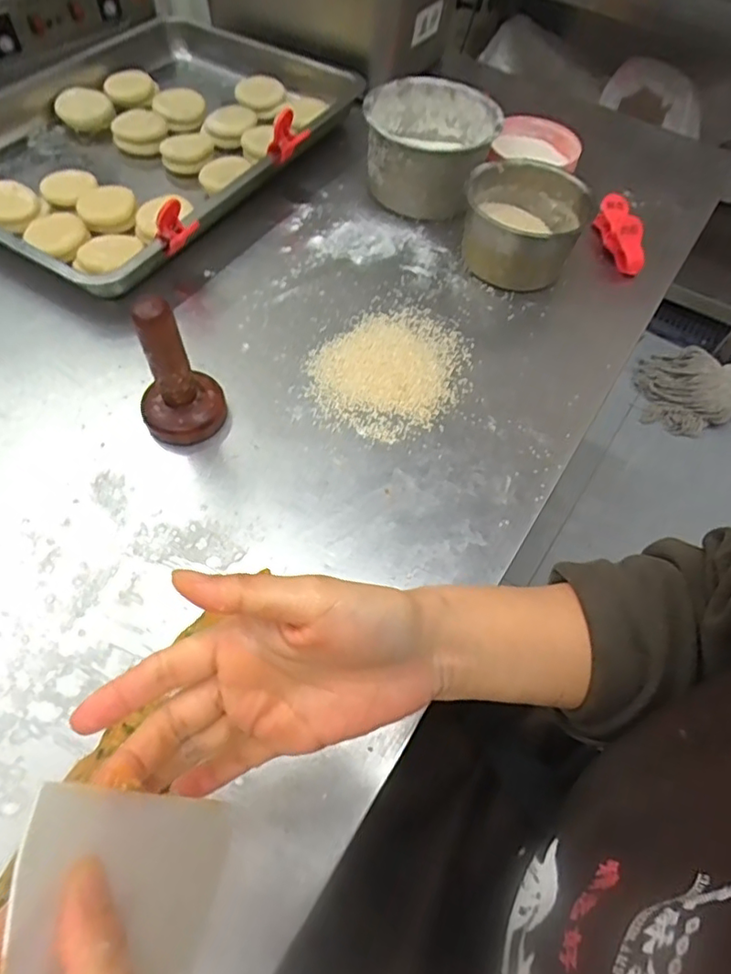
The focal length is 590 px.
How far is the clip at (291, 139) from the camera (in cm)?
64.9
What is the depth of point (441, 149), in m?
0.641
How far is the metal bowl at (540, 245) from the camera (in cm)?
64.3
